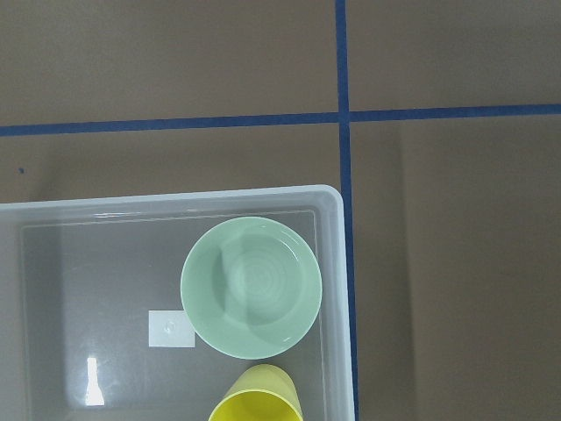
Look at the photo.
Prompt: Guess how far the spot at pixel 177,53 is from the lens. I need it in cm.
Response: 39.1 cm

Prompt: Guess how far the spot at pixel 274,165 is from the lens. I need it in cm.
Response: 38.7 cm

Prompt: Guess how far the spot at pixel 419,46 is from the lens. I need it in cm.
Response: 38.3 cm

